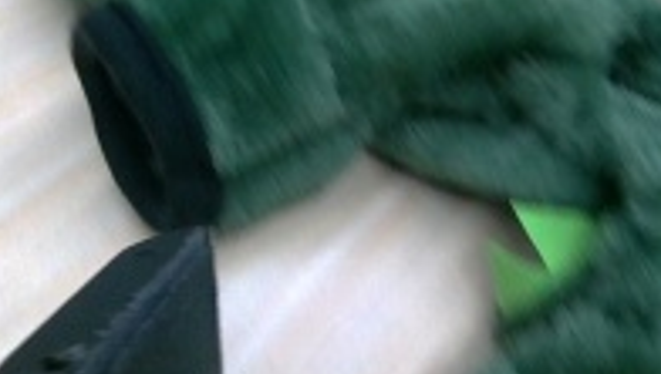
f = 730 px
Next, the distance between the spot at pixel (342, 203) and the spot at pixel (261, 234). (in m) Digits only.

0.021

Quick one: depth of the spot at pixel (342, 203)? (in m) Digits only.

0.179

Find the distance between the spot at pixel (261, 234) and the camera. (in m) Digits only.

0.173

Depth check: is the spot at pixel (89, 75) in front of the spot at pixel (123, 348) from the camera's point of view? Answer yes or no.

No

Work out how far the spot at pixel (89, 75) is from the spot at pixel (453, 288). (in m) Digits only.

0.089

